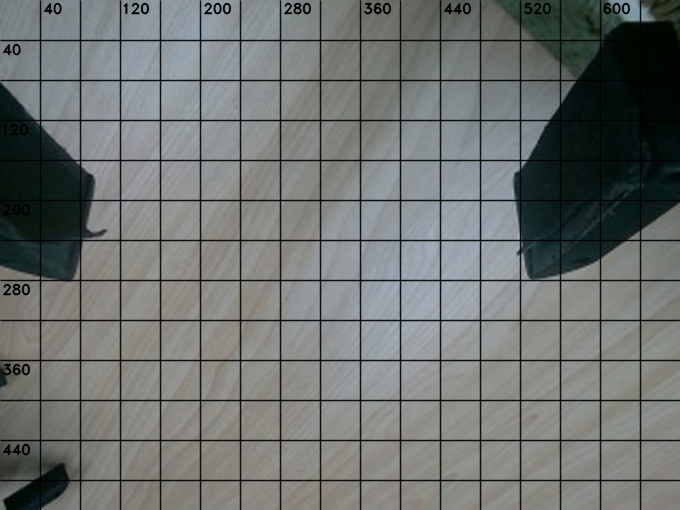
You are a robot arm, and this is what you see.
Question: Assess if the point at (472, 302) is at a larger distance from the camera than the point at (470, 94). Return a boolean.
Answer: true

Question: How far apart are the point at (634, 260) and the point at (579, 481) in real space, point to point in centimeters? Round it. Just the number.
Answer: 18

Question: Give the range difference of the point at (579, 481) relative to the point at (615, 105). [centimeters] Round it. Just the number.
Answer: 27

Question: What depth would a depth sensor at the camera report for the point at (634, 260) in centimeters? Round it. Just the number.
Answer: 25

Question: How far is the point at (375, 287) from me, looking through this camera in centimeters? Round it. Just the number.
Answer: 27

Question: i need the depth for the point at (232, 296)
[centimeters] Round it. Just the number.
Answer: 27

